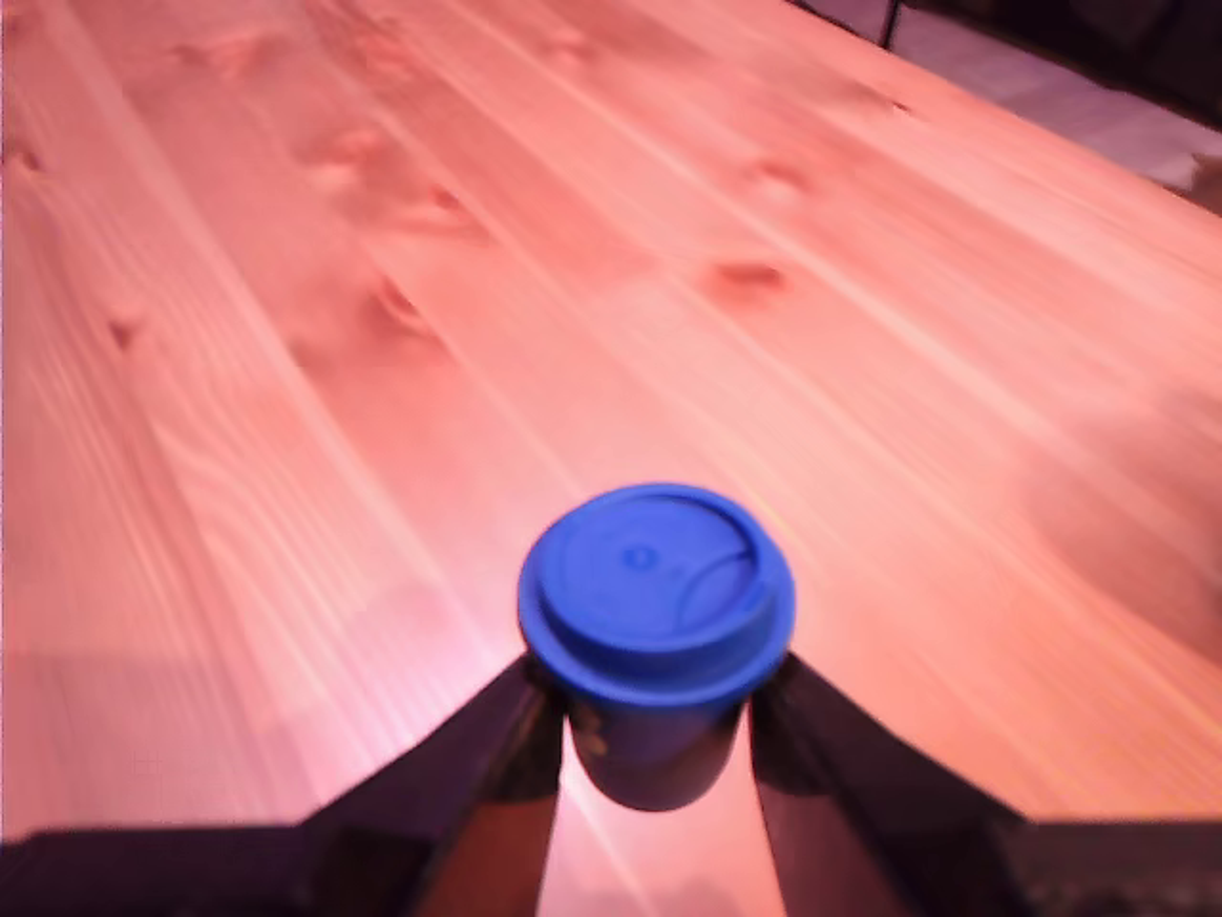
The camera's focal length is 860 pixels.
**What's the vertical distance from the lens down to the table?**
194 millimetres

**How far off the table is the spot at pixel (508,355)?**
0 millimetres

